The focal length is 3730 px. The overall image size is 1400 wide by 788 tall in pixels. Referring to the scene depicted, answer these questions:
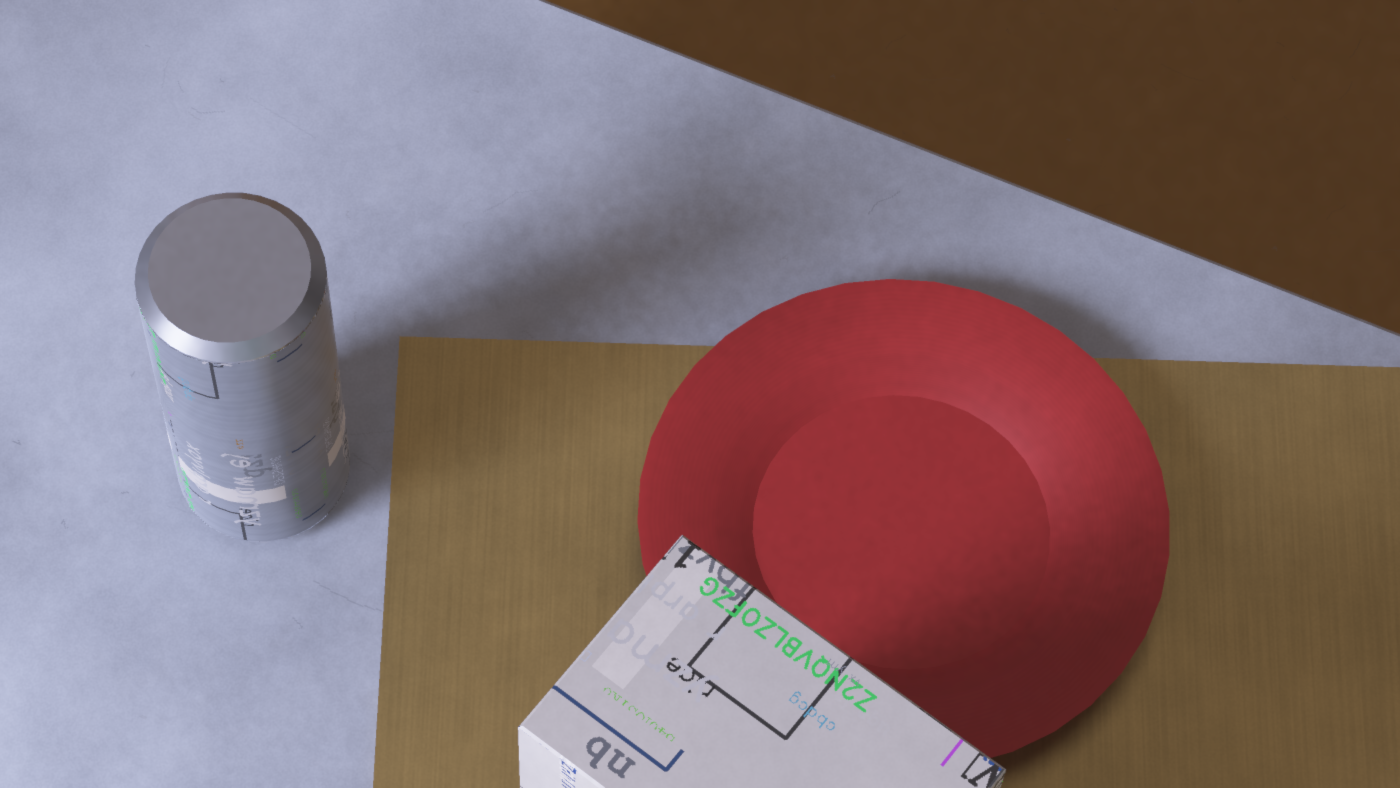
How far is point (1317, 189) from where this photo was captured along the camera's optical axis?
2.021m

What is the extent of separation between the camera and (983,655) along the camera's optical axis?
44.41 inches

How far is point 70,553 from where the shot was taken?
3.735 feet

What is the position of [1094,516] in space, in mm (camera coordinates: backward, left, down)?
(-1143, -121, 38)

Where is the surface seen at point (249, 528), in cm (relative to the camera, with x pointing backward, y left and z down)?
(-112.8, 13.6, 4.1)

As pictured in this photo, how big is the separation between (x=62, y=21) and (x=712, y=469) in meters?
0.267

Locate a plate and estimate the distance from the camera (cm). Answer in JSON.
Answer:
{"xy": [924, 497], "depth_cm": 115.1}

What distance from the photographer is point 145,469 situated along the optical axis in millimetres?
1151

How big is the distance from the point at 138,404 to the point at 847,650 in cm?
23.4

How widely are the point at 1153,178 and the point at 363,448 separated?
941mm

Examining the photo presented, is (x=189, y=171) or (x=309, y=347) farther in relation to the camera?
(x=189, y=171)

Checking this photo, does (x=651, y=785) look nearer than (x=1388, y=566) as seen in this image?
Yes

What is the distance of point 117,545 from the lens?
1.140m

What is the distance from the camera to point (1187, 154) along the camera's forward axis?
79.82 inches

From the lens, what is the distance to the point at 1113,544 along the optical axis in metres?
1.138

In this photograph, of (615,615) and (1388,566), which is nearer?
(615,615)

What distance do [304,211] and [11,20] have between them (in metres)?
0.120

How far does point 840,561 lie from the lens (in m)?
1.141
